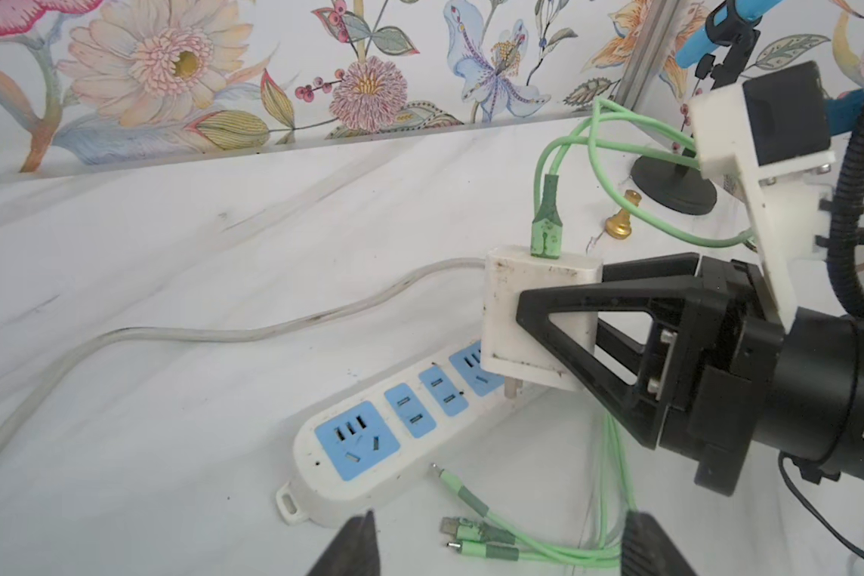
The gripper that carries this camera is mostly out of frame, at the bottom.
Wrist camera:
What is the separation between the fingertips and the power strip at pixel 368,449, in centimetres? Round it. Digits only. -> 19
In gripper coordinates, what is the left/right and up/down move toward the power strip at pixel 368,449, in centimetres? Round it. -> left by 7 / down by 12
